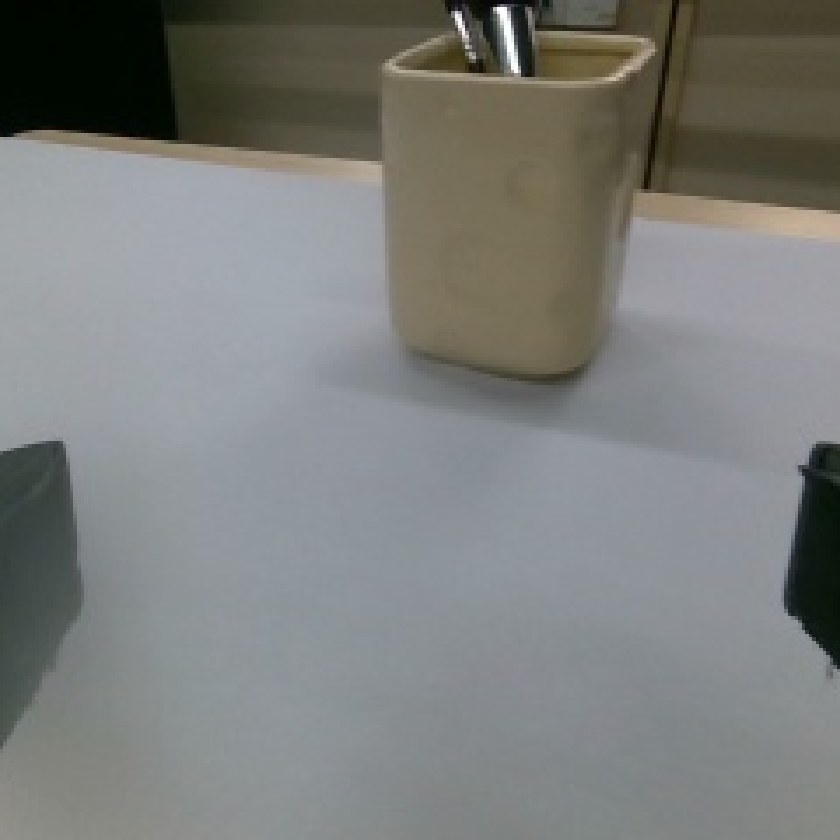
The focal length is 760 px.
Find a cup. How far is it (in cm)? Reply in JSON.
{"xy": [509, 148], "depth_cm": 23.8}
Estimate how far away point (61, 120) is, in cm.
121.6
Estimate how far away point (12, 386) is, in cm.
30.8
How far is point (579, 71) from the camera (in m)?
0.287
